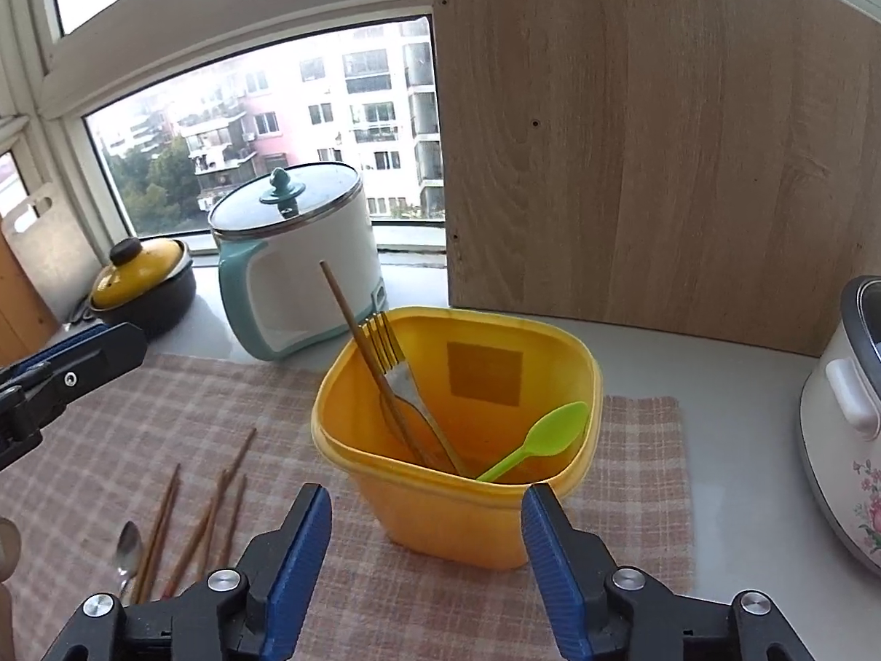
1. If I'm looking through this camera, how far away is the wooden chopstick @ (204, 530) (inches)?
13.0
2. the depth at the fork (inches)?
11.2
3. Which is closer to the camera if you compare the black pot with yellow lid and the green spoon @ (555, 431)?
green spoon
